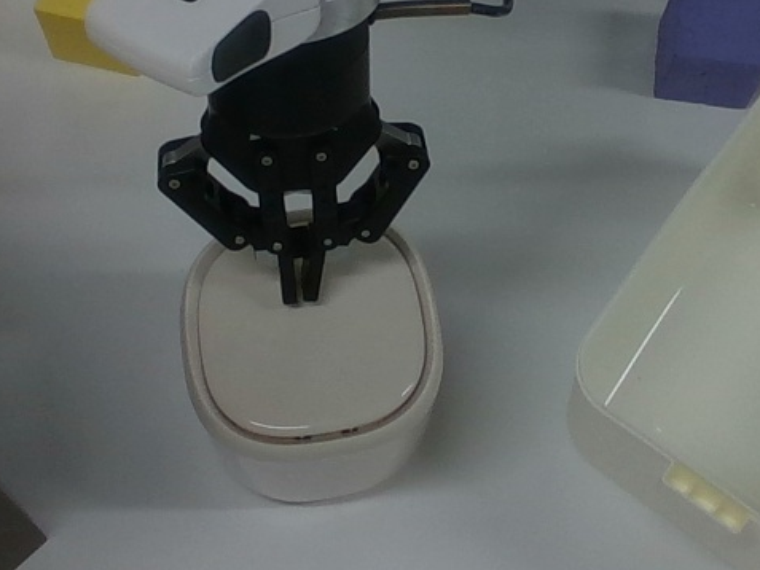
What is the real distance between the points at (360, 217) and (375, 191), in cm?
1.5
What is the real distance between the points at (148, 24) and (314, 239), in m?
0.180
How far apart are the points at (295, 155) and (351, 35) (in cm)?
7.7
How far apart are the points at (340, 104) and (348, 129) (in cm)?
3.7
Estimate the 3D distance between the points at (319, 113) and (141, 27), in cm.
9.7
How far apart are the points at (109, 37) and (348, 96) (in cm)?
11.4
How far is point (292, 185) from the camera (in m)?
0.670
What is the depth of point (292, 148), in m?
0.656
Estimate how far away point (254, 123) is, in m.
0.616
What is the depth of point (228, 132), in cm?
64.6
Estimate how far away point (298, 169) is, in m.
0.664
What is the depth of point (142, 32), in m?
0.547
